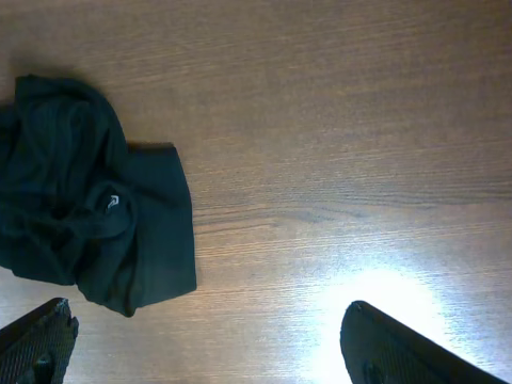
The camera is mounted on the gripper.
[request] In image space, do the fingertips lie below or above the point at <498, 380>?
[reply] above
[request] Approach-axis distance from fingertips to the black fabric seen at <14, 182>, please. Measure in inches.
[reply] 10.5
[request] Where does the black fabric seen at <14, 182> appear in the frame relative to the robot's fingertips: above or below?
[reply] above
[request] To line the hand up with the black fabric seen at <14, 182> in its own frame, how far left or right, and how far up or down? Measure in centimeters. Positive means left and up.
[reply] (20.9, -7.5)
